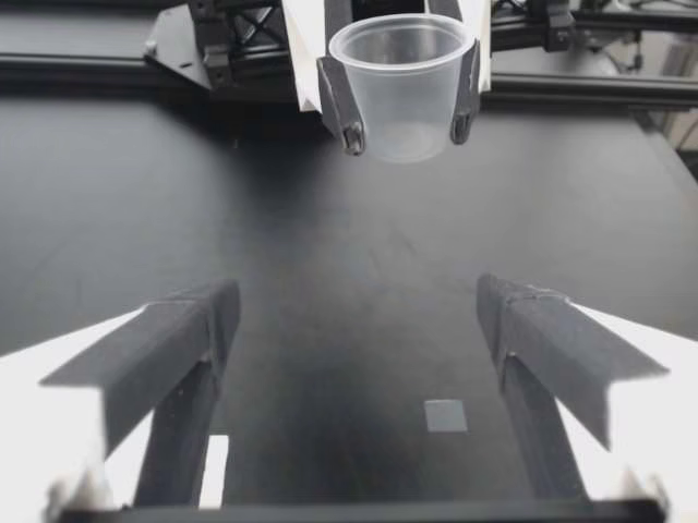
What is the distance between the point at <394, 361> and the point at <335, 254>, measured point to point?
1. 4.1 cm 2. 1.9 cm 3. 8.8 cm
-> 3.
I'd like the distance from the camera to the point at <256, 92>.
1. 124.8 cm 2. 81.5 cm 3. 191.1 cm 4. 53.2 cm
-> 4.
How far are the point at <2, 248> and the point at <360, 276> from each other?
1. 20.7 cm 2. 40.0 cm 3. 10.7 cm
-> 1.
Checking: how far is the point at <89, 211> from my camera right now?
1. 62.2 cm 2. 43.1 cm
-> 2.
